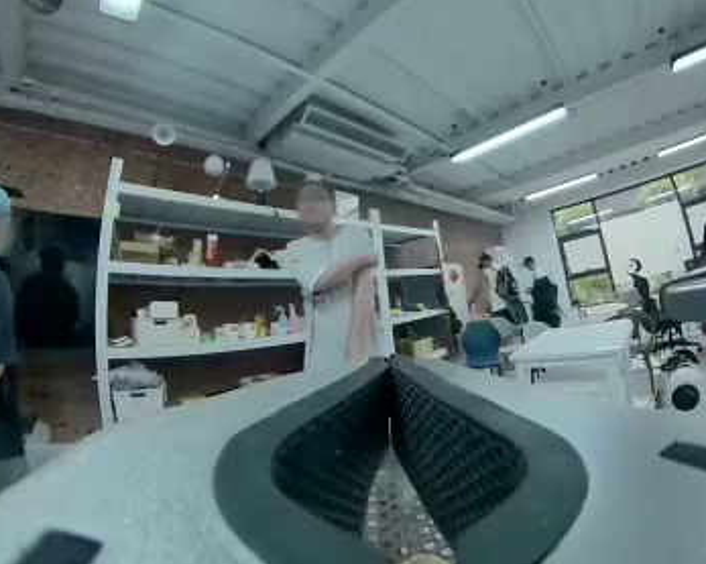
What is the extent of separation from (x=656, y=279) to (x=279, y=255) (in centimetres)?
636.2

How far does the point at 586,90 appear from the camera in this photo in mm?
1925

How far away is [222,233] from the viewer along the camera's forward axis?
7.613 ft

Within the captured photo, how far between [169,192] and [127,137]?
0.907m

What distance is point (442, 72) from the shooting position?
1957 millimetres

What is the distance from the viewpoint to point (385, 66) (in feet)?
6.161

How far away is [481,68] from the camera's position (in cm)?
191.2

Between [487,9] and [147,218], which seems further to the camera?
[147,218]

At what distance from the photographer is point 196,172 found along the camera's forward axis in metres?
2.221

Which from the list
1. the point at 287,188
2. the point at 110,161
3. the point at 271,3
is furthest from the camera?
the point at 287,188

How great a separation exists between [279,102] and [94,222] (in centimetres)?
150.0

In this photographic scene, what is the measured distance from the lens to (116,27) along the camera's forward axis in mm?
1206

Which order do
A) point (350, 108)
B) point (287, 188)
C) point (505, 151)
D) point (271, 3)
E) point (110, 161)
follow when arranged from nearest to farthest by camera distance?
point (271, 3) → point (110, 161) → point (350, 108) → point (287, 188) → point (505, 151)

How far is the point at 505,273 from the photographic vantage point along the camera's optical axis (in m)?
3.796

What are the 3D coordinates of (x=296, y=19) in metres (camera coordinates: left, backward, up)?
(0.377, -1.396, 1.531)

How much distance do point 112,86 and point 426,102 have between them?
8.572ft

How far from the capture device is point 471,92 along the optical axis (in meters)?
2.234

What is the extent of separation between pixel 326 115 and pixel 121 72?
5.185ft

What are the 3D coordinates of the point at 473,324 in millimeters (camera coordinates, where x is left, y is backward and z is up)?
(-1295, -3280, -500)

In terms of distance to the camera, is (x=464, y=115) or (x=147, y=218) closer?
(x=147, y=218)

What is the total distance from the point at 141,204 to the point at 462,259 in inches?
173.62

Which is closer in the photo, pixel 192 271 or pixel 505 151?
pixel 192 271

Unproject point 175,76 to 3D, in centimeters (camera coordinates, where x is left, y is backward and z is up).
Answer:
(132.2, -173.6, 139.9)
